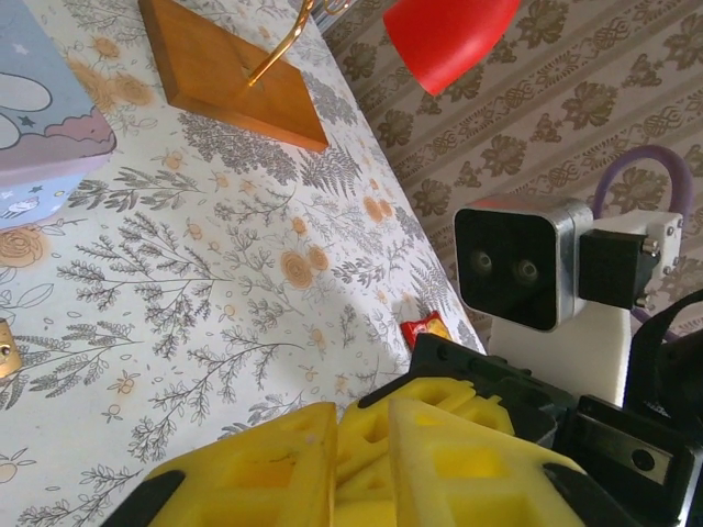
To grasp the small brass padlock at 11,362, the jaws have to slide left.
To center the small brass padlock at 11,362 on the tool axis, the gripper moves 16 centimetres left and 6 centimetres down.
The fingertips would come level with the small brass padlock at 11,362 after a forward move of 9 centimetres.
